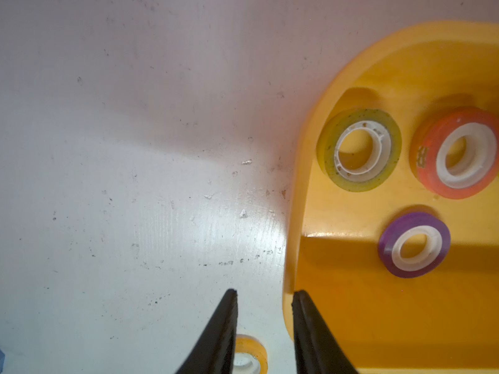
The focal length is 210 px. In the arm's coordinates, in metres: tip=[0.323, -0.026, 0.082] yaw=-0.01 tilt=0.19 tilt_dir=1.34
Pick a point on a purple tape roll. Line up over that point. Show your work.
Purple tape roll: pixel (418, 222)
Where the gripper would land: (259, 226)
Offset right in the picture ≈ 0.120 m
Offset up in the picture ≈ 0.005 m
Picture right, in the arm's axes = (cos(yaw), sin(yaw)) = (cos(-0.01), sin(-0.01)) = (1.000, -0.010)
Picture up, in the arm's axes = (-sin(yaw), cos(yaw)) = (0.010, 1.000)
Move = offset right × picture right + offset up × picture up = 0.120 × (1.000, -0.010) + 0.005 × (0.010, 1.000) = (0.120, 0.004) m
Goal = tip + move = (0.323, -0.026) + (0.120, 0.004) = (0.443, -0.022) m
Distance to move = √(0.120² + 0.004²) = 0.120 m
Already lined up (within 0.02 m)? 0.120 ≥ 0.02, so no
